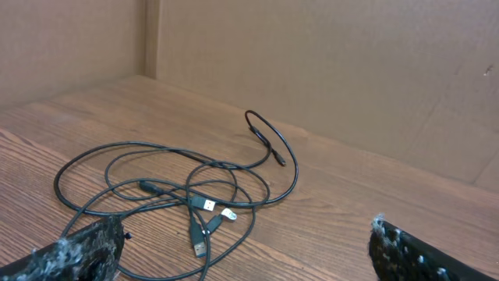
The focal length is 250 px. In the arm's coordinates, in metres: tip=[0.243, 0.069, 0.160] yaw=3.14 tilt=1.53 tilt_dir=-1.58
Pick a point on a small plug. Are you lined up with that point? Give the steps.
Small plug: at (199, 202)
Spot straight below the gripper: below the image
Gap right in the image ≈ -0.030 m
Gap up in the image ≈ 0.185 m
Image right, in the arm's axes = (cos(yaw), sin(yaw)) = (cos(3.14), sin(3.14)) = (-1.000, 0.002)
Image up, in the arm's axes = (-sin(yaw), cos(yaw)) = (-0.002, -1.000)
Move = gap right * image right + gap up * image up = -0.030 * (-1.000, 0.002) + 0.185 * (-0.002, -1.000) = (0.030, -0.185) m
New position = tip + move = (0.243, 0.069) + (0.030, -0.185) = (0.273, -0.116) m
Length of the move = sqrt(0.030^2 + (-0.185)^2) = 0.187 m
Lined up (within 0.02 m)? 0.187 >= 0.02, so no
